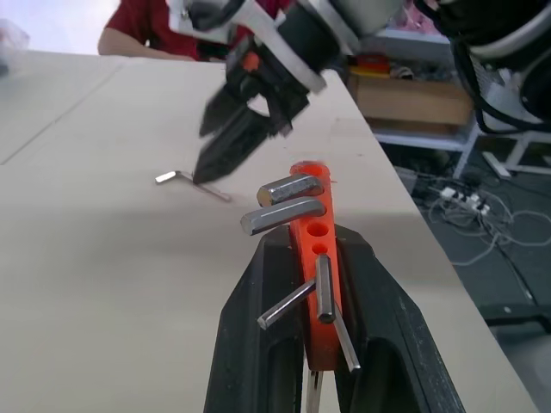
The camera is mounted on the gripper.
In this image, the depth of the hex key holder near (312, 258) is roughly 7.2 cm.
In the real scene, the hex key holder near (312, 258) and the surface at (341, 24) are separated by 18.3 cm, point to point.
Depth-wise, of the surface at (328, 353) and the surface at (160, 220), the nearer is the surface at (328, 353).
Measured from the camera, the farther of the surface at (256, 311) and the surface at (128, 64) is the surface at (128, 64).
The distance from the camera to the surface at (276, 239) is 8.5 cm.
The depth of the surface at (246, 206) is 28.3 cm.
